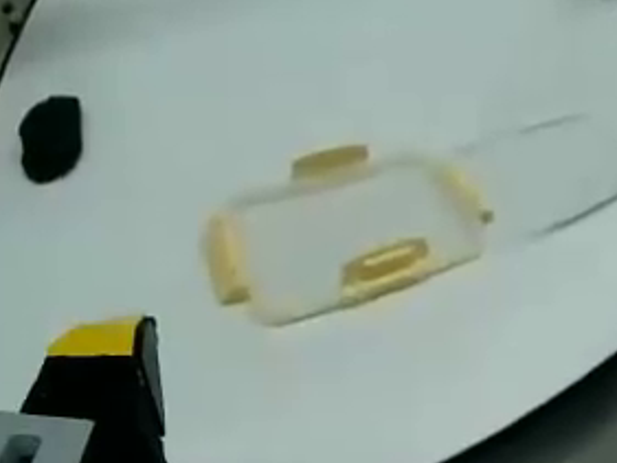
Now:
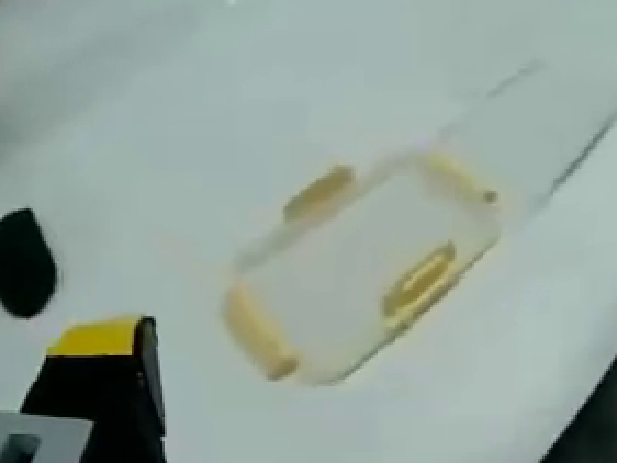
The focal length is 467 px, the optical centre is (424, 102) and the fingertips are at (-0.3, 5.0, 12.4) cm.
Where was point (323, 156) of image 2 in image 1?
[345, 133]
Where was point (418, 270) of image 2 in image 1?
[385, 253]
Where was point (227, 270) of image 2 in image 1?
[222, 203]
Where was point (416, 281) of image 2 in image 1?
[380, 262]
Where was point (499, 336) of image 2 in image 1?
[443, 340]
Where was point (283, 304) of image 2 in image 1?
[258, 244]
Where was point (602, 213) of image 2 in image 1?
[590, 266]
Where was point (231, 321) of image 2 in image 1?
[208, 243]
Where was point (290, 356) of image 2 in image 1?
[242, 287]
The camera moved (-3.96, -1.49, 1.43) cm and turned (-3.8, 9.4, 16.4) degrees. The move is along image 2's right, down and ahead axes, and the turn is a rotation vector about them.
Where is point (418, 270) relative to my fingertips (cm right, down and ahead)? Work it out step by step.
In image 1: (385, 253)
Lens distortion: small
Corrected for the turn = (385, 253) rotated by (3.8, -9.4, -16.4) degrees = (349, 238)
Parallax in x = 349 - 418 = -69 px
Pixels from centre = 349 - 424 = -75 px
Depth = (focal length × move right - pixels from centre × move ahead) / parallax = (467 × (-3.96) - (-75) × 1.43) / (-69) = (-1849.32 - (-107.25)) / (-69) = -1742.07 / (-69) = 25.2 cm
Right of the camera ≈ -0.4 cm
Down from the camera ≈ 9.5 cm
From the fingertips = (right, down, depth) - fingertips = (-0.4, 9.5, 25.2) - (-0.3, 5.0, 12.4) = (-0.1, 4.5, 12.8) cm
Between the fingers? no
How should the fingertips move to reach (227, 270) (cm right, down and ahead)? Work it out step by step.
In image 1: (222, 203)
Lens distortion: too large to triangulate
Depth ≈ 28.4 cm
Right of the camera ≈ -13.5 cm
Down from the camera ≈ 11.5 cm
From the fingertips = (right, down, depth) - fingertips = (-13.5, 11.5, 28.4) - (-0.3, 5.0, 12.4) = (-13.2, 6.5, 16.0) cm
Between the fingers? no
